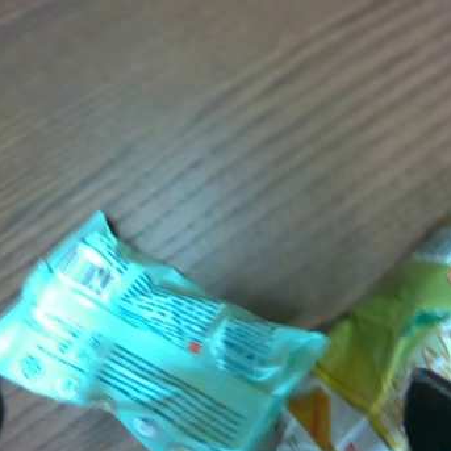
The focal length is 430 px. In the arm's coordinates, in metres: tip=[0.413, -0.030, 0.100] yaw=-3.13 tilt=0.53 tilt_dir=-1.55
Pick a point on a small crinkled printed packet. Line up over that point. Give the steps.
Small crinkled printed packet: pixel (116, 341)
Going straight down, the gripper lands at: (203, 331)
Gap right in the image ≈ -0.036 m
Gap up in the image ≈ -0.002 m
Image right, in the arm's axes = (cos(yaw), sin(yaw)) = (cos(-3.13), sin(-3.13)) = (-1.000, -0.012)
Image up, in the arm's axes = (-sin(yaw), cos(yaw)) = (0.012, -1.000)
Move = gap right · image right + gap up · image up = -0.036 · (-1.000, -0.012) + (-0.002) · (0.012, -1.000) = (0.036, 0.002) m
Target = tip + move = (0.413, -0.030) + (0.036, 0.002) = (0.449, -0.028) m
Length of the move = √(0.036² + 0.002²) = 0.036 m
Lined up to begin with (within 0.02 m)? 0.036 ≥ 0.02, so no
